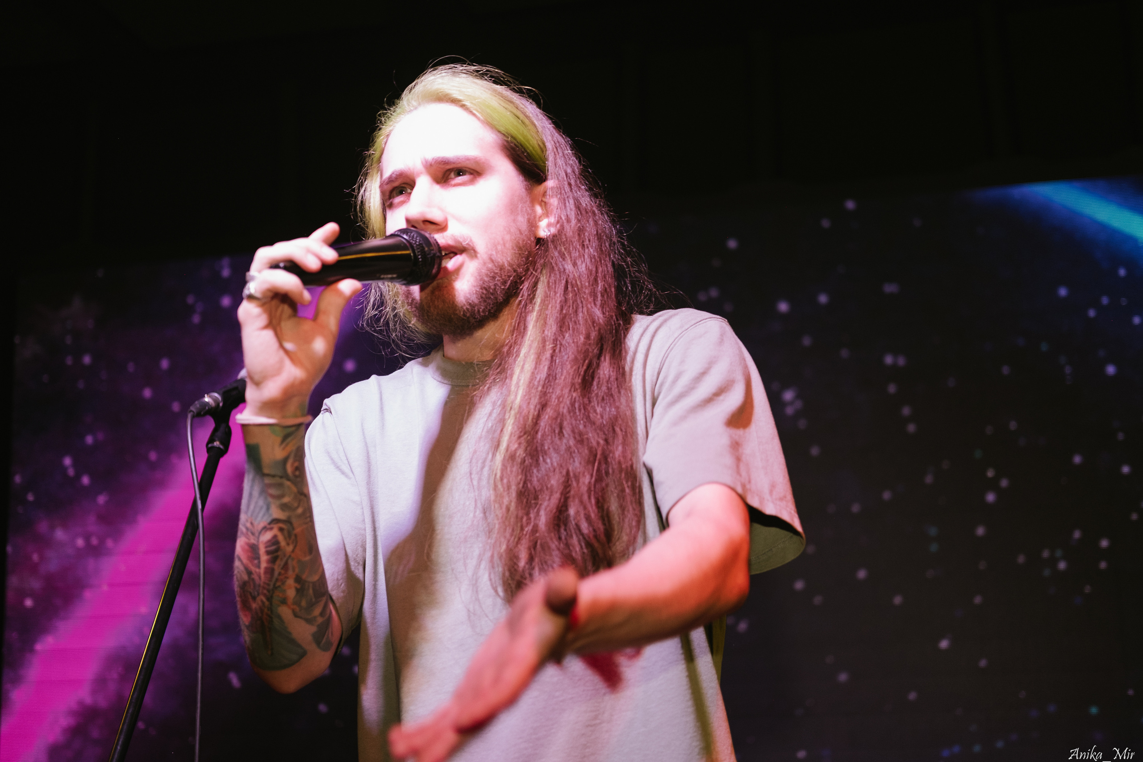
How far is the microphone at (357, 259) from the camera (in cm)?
144.0
